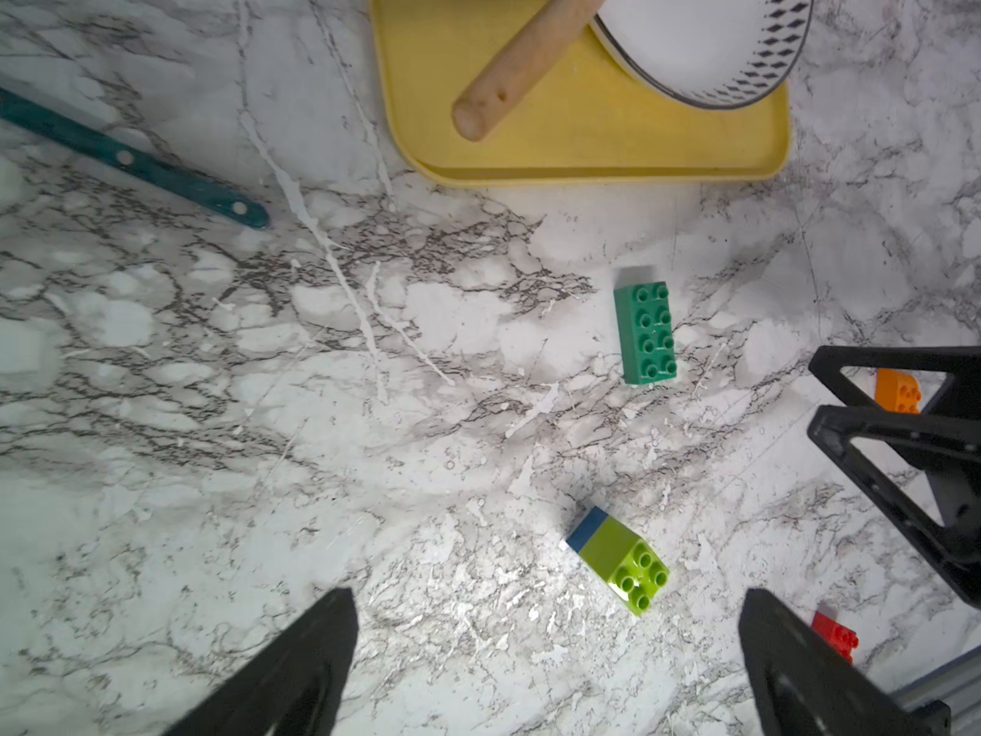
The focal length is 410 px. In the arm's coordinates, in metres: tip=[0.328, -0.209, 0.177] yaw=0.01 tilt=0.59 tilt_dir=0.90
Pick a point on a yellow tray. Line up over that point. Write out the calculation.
Yellow tray: pixel (591, 126)
Spot straight below the gripper: (435, 460)
Gap right in the picture ~ 0.100 m
Gap up in the picture ~ 0.200 m
Picture right, in the arm's axes = (cos(yaw), sin(yaw)) = (cos(0.01), sin(0.01)) = (1.000, 0.010)
Picture up, in the arm's axes = (-sin(yaw), cos(yaw)) = (-0.010, 1.000)
Move = gap right * picture right + gap up * picture up = 0.100 * (1.000, 0.010) + 0.200 * (-0.010, 1.000) = (0.098, 0.201) m
Target = tip + move = (0.328, -0.209) + (0.098, 0.201) = (0.426, -0.008) m
Length of the move = sqrt(0.098**2 + 0.201**2) = 0.224 m
Lined up already (within 0.02 m)? 0.224 >= 0.02, so no
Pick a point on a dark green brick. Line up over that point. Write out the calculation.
Dark green brick: pixel (641, 302)
Spot straight below the gripper: (435, 460)
Gap right in the picture ~ 0.127 m
Gap up in the picture ~ 0.092 m
Picture right, in the arm's axes = (cos(yaw), sin(yaw)) = (cos(0.01), sin(0.01)) = (1.000, 0.010)
Picture up, in the arm's axes = (-sin(yaw), cos(yaw)) = (-0.010, 1.000)
Move = gap right * picture right + gap up * picture up = 0.127 * (1.000, 0.010) + 0.092 * (-0.010, 1.000) = (0.126, 0.093) m
Target = tip + move = (0.328, -0.209) + (0.126, 0.093) = (0.454, -0.116) m
Length of the move = sqrt(0.126**2 + 0.093**2) = 0.157 m
Lined up already (within 0.02 m)? 0.157 >= 0.02, so no
